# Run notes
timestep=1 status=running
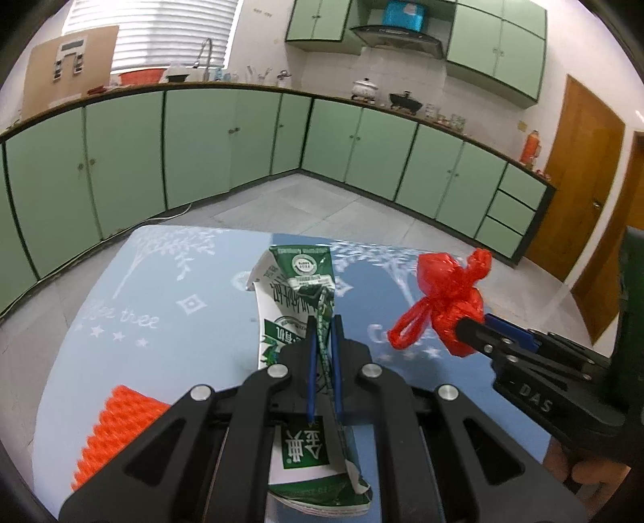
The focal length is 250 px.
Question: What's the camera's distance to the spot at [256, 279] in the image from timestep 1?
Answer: 14.2 centimetres.

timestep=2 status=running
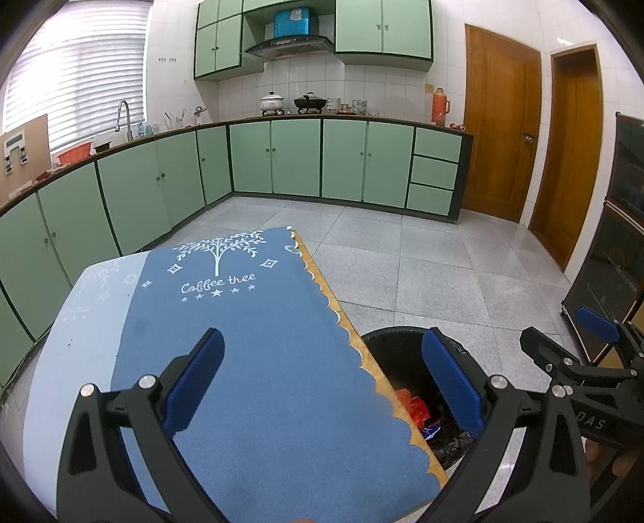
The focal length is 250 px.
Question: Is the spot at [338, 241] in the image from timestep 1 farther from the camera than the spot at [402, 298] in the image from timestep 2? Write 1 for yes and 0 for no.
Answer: 0

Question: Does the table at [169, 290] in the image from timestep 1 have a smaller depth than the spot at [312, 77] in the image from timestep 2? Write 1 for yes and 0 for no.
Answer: 1

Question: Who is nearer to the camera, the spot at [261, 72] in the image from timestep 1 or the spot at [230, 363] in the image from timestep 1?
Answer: The spot at [230, 363] in the image from timestep 1.

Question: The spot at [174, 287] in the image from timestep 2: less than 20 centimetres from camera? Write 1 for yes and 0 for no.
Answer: 0

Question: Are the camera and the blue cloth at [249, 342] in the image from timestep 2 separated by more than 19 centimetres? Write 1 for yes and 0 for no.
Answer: 1

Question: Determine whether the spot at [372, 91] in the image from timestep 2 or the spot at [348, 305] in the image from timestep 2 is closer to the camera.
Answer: The spot at [348, 305] in the image from timestep 2.

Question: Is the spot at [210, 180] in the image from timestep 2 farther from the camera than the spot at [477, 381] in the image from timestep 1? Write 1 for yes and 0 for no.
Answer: 1

